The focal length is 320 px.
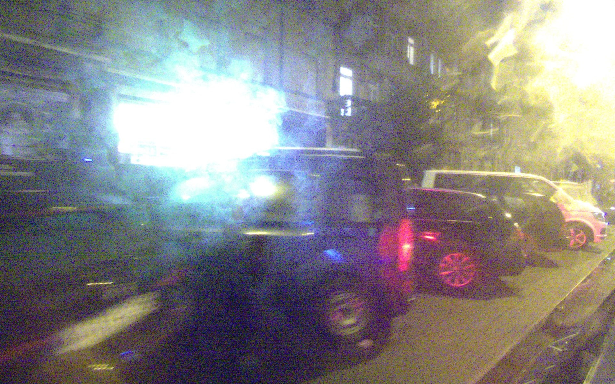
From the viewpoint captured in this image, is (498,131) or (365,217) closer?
(365,217)

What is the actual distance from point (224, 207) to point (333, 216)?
1169mm

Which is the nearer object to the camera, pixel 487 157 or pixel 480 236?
pixel 480 236

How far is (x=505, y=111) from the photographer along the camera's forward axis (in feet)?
102

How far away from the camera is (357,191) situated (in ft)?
10.7

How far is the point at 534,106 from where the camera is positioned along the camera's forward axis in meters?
37.5

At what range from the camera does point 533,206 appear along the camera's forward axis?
312 inches

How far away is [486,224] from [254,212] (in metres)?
3.54

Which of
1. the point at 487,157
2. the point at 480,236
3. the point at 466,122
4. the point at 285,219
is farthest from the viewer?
the point at 487,157

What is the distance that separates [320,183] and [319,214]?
0.99 feet

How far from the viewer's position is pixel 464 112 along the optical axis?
2547cm

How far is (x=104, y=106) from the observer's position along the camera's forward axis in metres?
9.53

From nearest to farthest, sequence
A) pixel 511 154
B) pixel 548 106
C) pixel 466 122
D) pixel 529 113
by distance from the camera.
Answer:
pixel 466 122
pixel 511 154
pixel 529 113
pixel 548 106

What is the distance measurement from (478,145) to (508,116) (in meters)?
7.55

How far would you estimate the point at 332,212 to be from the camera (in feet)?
11.3

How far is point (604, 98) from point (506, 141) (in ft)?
31.6

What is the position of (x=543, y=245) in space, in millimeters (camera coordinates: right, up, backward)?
(4845, -1120, -6421)

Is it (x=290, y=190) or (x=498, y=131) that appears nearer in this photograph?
(x=290, y=190)

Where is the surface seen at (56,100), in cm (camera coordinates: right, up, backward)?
(-924, 319, -1191)

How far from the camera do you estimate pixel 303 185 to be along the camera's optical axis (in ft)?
11.4

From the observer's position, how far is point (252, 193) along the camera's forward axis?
321cm

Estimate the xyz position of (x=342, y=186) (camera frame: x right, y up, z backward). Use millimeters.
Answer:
(426, 18, -3473)

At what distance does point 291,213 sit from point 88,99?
8895 mm
